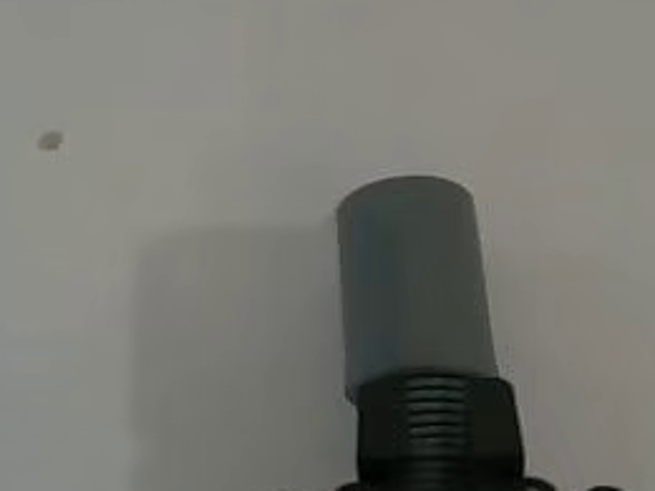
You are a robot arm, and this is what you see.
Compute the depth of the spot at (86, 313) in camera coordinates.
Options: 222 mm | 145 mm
222 mm
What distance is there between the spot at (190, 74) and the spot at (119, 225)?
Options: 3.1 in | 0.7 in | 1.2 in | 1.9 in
1.9 in
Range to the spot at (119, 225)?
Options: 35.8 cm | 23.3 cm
23.3 cm
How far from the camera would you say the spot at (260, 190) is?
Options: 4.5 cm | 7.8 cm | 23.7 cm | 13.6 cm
23.7 cm
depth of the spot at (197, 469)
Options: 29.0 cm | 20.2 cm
20.2 cm
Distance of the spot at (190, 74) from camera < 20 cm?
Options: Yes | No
No
